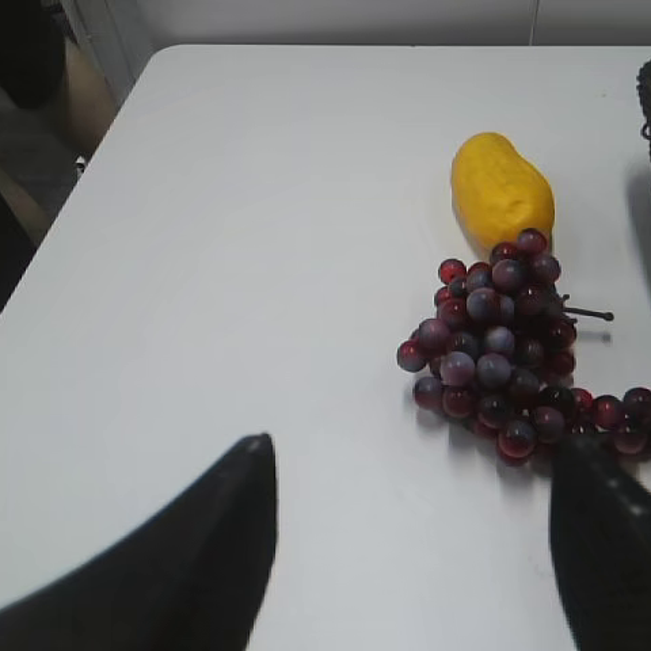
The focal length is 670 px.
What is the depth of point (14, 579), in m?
0.32
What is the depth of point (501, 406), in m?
0.33
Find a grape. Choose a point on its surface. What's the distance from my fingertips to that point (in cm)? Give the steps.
Where the fingertips would meet: at (412, 500), depth ≈ 12.0 cm
Grape: at (459, 366), depth ≈ 32.7 cm
Forward = object depth - fingertip depth = 32.7 - 12.0 = 20.7 cm
Right of the fingertips ≈ 2.8 cm
Down from the fingertips ≈ -0.4 cm
Straight-line distance = √(forward² + right² + down²) = √(20.7² + 2.8² + (-0.4)²) = 20.9 cm
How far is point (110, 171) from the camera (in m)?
0.53
